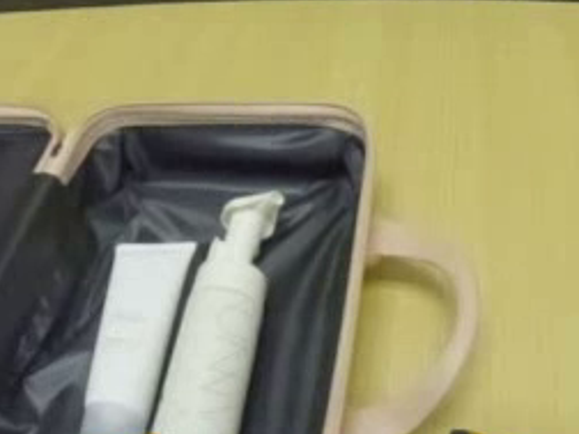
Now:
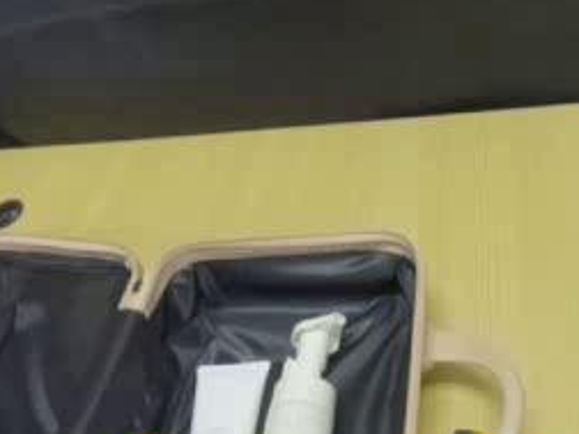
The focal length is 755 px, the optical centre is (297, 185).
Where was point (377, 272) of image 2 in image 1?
[322, 150]
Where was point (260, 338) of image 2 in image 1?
[188, 217]
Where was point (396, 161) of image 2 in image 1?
[355, 42]
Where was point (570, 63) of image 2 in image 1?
out of view
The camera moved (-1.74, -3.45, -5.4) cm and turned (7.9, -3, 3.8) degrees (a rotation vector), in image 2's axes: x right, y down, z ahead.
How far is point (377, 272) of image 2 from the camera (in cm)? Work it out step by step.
In image 1: (322, 150)
Lens distortion: too large to triangulate
Depth ≈ 60.3 cm
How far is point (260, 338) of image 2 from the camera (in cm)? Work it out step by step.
In image 1: (188, 217)
Lens distortion: too large to triangulate
Depth ≈ 60.6 cm
